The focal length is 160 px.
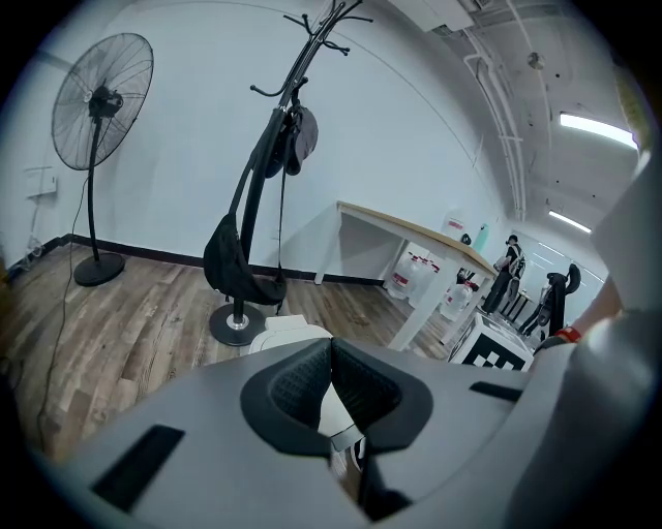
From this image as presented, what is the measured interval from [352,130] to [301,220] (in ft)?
2.83

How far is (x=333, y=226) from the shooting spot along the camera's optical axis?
138.5 cm

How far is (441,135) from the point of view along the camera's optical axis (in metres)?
1.34

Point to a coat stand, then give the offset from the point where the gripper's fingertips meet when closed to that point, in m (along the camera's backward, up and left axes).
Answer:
(252,207), offset (-0.449, 0.267, 0.307)

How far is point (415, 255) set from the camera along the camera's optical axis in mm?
1865

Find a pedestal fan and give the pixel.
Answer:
[99,103]

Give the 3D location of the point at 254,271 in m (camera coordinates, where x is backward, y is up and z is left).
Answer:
(-1.281, -0.079, 0.645)

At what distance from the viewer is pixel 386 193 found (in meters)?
1.43

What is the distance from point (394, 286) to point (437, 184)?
138.8 centimetres

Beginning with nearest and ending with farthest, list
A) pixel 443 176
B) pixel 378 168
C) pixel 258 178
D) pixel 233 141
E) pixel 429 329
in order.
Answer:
pixel 258 178, pixel 233 141, pixel 378 168, pixel 429 329, pixel 443 176

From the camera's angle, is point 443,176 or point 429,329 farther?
point 443,176

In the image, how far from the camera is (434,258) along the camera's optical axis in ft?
6.57

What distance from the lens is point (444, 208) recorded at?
183.4 cm

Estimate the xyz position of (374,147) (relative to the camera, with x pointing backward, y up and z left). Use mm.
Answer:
(-1186, 1014, -394)

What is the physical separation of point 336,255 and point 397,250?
0.82 meters

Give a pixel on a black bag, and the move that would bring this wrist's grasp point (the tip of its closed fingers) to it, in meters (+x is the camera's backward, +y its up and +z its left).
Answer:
(241, 258), offset (-0.347, 0.064, 0.285)

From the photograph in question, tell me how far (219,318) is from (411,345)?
54.40 inches

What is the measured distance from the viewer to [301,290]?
1.33 metres

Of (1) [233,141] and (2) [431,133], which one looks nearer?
(1) [233,141]

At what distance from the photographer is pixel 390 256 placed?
183.4 centimetres
